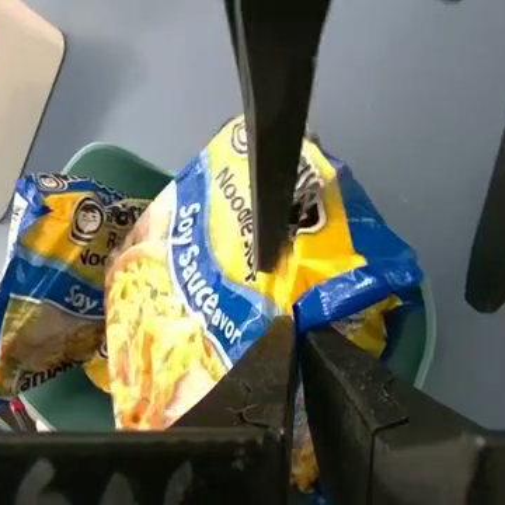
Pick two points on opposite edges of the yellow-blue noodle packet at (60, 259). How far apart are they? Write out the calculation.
Real span: about 10.7 cm
Edge pixels: (17, 393), (87, 179)
Span in pixels = sqrt((87 - 17)^2 + (393 - 179)^2) = 225 px
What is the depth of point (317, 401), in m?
0.09
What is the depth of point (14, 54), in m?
0.34
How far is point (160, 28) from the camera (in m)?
0.32
